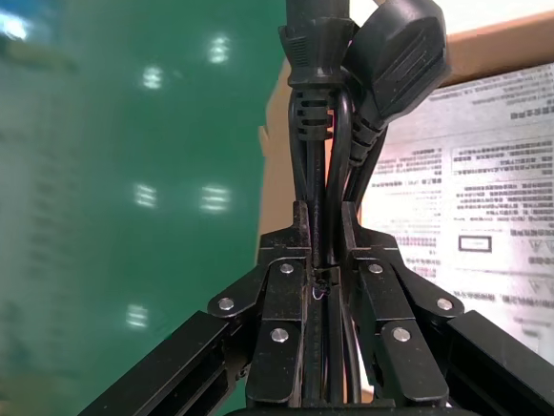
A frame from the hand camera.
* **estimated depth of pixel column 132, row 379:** 86 mm
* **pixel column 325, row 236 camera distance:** 151 mm
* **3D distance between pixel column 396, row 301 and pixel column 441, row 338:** 14 mm
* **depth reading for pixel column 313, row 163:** 147 mm
